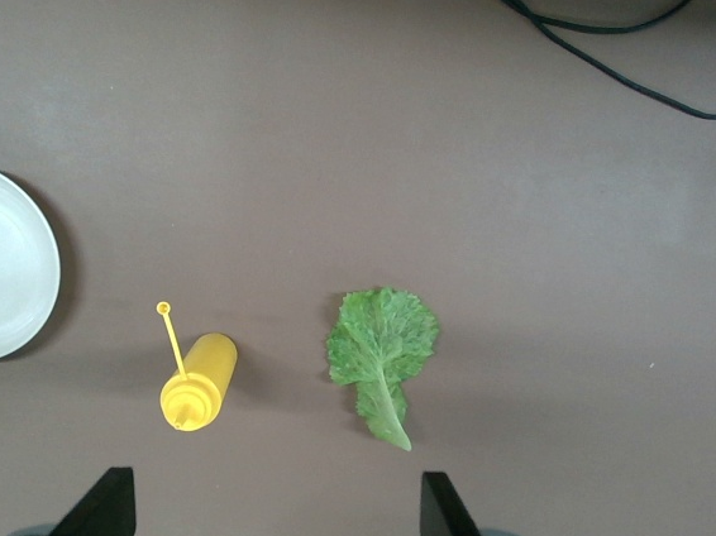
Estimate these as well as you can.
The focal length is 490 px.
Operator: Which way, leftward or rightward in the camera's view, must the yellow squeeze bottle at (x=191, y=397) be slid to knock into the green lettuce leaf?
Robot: rightward
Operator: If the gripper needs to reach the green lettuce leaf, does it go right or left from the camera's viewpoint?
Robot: right
